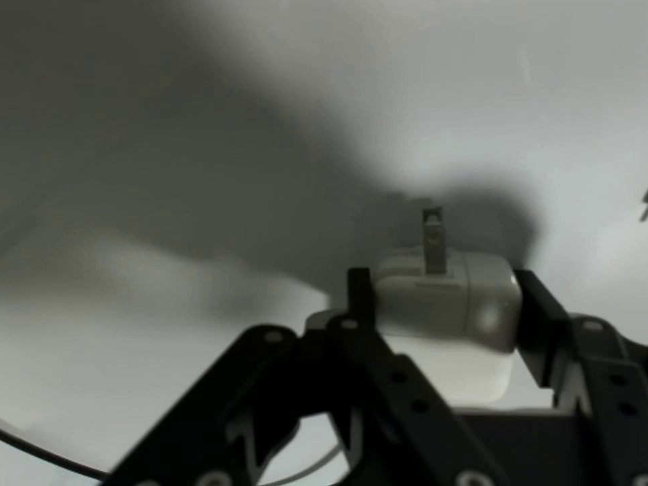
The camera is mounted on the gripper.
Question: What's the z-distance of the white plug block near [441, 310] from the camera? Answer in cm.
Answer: 14.4 cm

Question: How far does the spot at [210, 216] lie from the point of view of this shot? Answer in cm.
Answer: 17.7 cm

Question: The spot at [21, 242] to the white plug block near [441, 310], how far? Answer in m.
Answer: 0.160 m

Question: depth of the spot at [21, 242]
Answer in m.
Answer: 0.196 m

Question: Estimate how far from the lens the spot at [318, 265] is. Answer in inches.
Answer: 7.2 in

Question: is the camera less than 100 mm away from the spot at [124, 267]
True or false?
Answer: false

